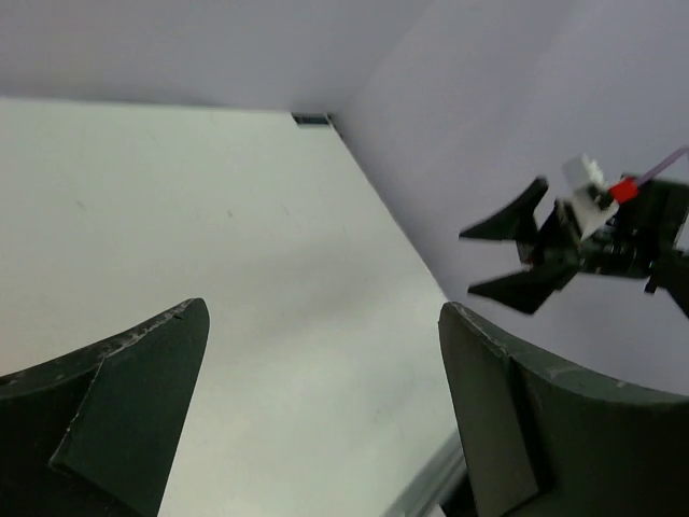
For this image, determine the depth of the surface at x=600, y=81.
68.3 centimeters.
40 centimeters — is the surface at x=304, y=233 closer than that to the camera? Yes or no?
No.
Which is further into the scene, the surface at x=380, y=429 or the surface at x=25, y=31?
The surface at x=380, y=429.
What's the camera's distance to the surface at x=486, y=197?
84.9 centimeters.
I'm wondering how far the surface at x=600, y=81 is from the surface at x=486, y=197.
26.8 centimeters.
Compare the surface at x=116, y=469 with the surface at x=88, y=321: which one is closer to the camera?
The surface at x=116, y=469.
